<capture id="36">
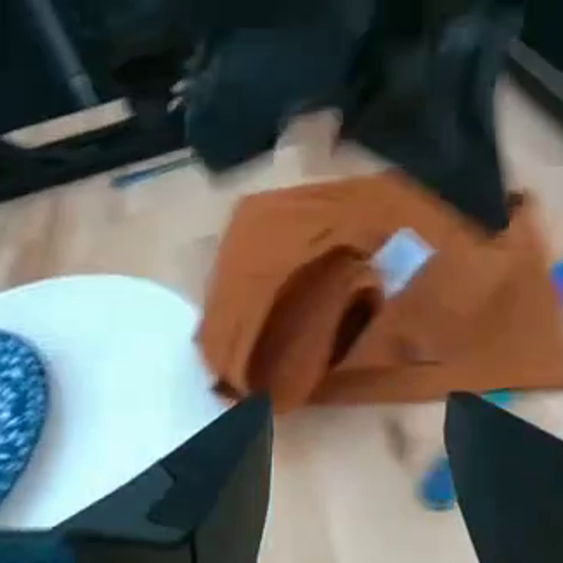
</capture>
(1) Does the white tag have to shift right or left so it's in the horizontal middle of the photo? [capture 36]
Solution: left
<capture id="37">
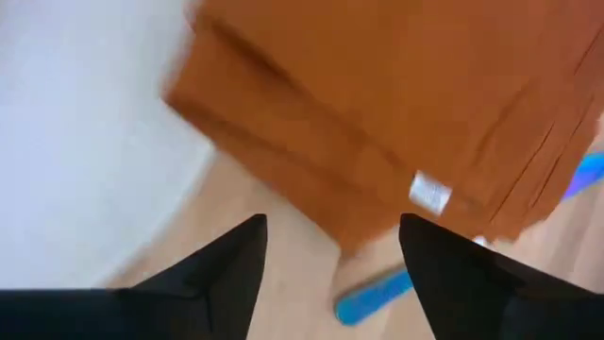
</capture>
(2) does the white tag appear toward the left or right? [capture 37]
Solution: right
